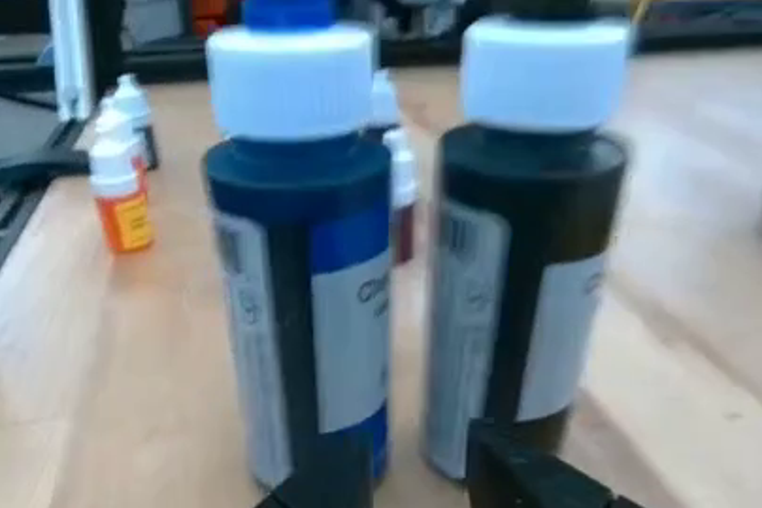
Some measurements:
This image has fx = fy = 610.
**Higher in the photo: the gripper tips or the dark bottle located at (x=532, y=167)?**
The dark bottle located at (x=532, y=167)

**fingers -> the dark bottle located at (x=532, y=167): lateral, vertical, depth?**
0.7 in right, 1.8 in up and 0.2 in forward

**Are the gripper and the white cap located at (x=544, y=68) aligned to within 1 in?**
Nope

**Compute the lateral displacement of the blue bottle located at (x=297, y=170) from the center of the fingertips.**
0.8 in left

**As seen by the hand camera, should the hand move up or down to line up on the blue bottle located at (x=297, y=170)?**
Up

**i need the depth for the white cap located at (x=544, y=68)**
3.6 in

